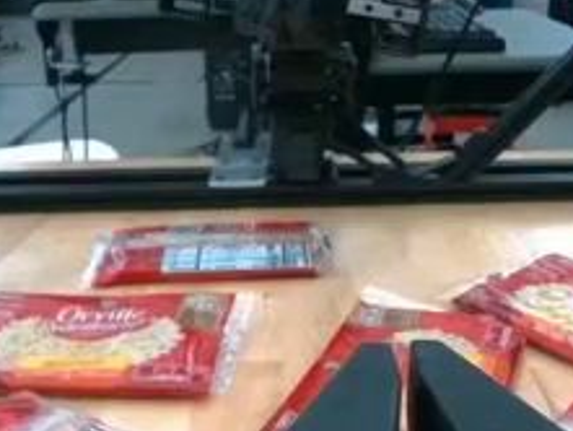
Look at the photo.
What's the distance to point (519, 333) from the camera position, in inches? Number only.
19
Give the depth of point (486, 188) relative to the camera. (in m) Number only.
0.75
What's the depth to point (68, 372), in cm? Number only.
46
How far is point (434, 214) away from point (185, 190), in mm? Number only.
221
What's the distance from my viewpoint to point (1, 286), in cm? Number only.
60
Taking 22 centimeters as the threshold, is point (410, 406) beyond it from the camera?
No.
